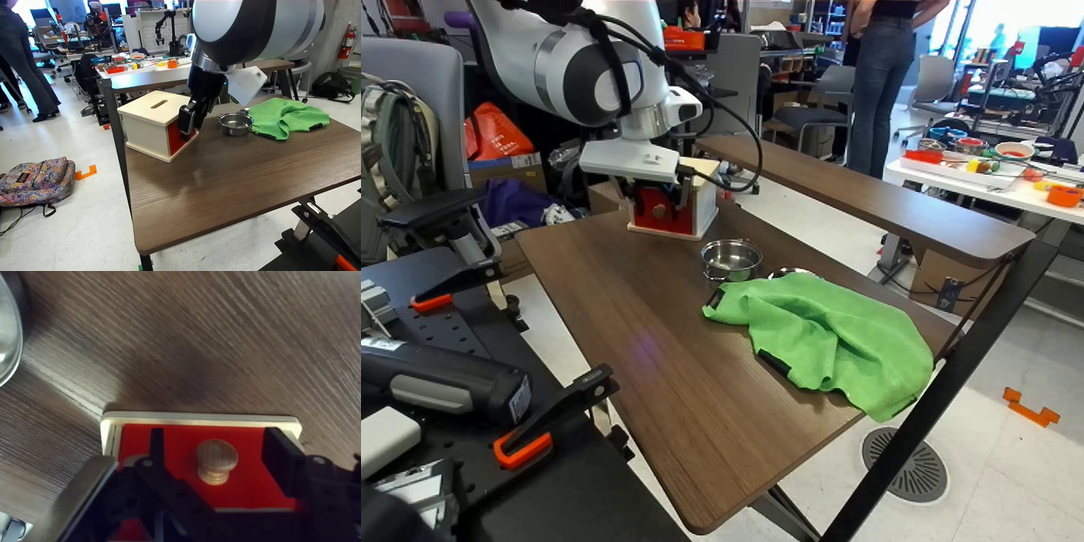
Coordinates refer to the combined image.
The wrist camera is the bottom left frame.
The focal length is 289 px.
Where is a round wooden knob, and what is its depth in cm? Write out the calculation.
Position in the image: (217, 459)
Edge pixels: (216, 439), (216, 485)
Span in the image = 485 - 439 = 46 px
True span ≈ 3.0 cm
Depth = focal length * true span / span in the image = 289 * 3.0 / 46 = 18.8 cm
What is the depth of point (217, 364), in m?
0.195
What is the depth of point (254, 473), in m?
0.183
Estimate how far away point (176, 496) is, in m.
0.092
